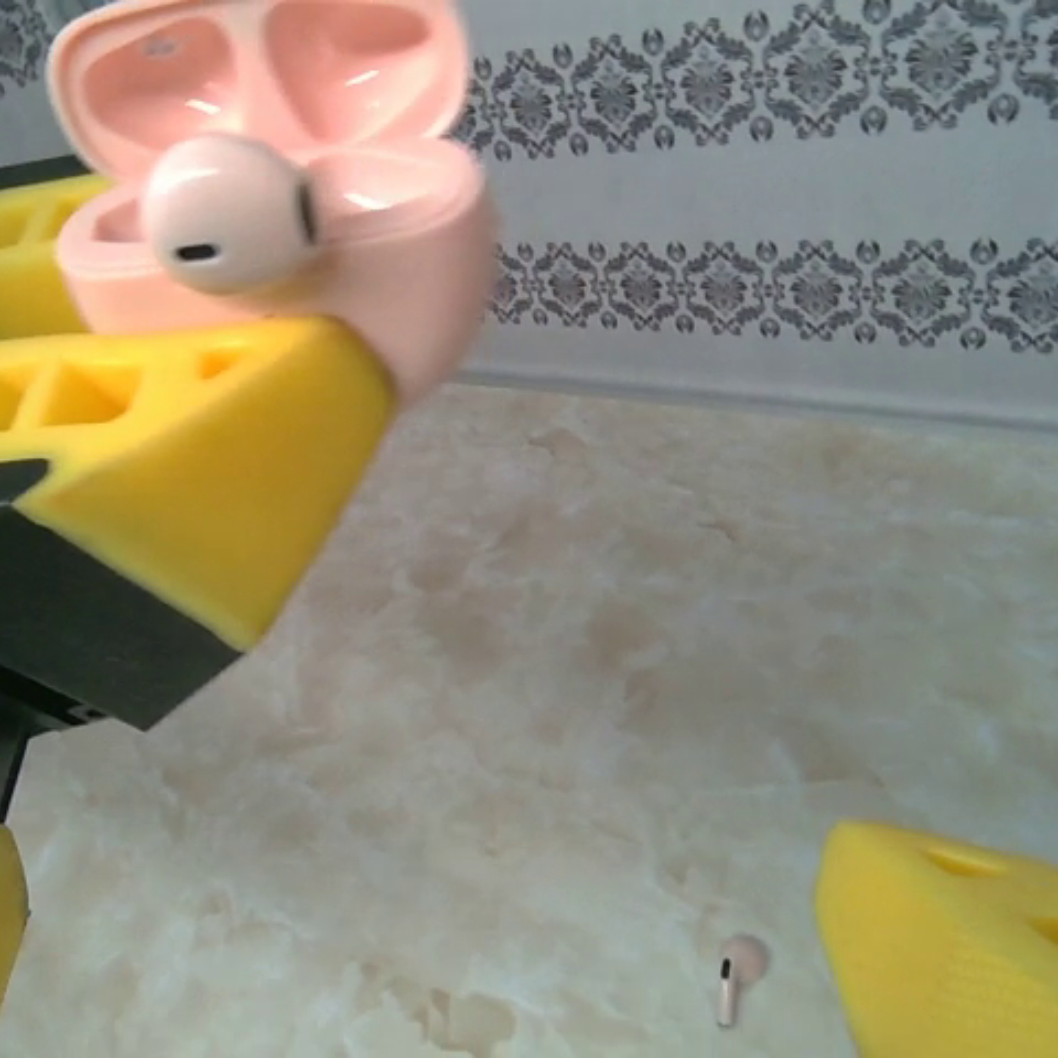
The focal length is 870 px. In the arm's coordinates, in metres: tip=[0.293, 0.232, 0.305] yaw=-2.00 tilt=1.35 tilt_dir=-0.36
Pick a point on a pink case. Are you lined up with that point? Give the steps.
Pink case: pixel (415, 243)
Where the gripper would land if lowered vertically: below the image
Gap right in the image ~ 0.015 m
Gap up in the image ~ 0.039 m
Image right, in the arm's axes = (cos(yaw), sin(yaw)) = (cos(-2.00), sin(-2.00)) = (-0.416, -0.909)
Image up, in the arm's axes = (-sin(yaw), cos(yaw)) = (0.909, -0.416)
Move = gap right * image right + gap up * image up = 0.015 * (-0.416, -0.909) + 0.039 * (0.909, -0.416) = (0.029, -0.030) m
New position = tip + move = (0.293, 0.232) + (0.029, -0.030) = (0.322, 0.202) m
Length of the move = sqrt(0.029**2 + (-0.030)**2) = 0.042 m
Lined up (within 0.02 m)? 0.042 >= 0.02, so no
